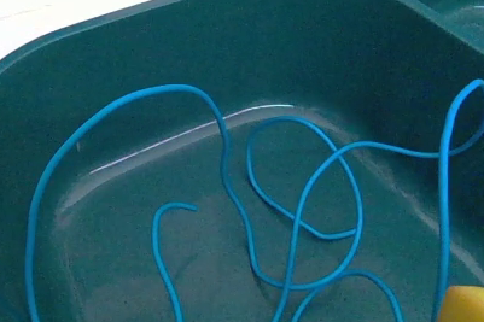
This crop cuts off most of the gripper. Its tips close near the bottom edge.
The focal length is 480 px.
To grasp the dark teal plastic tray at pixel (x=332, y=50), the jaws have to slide right.
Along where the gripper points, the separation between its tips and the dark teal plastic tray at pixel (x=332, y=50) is 109 millimetres.
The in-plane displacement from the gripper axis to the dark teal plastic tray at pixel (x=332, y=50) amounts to 52 millimetres to the right and 23 millimetres up.
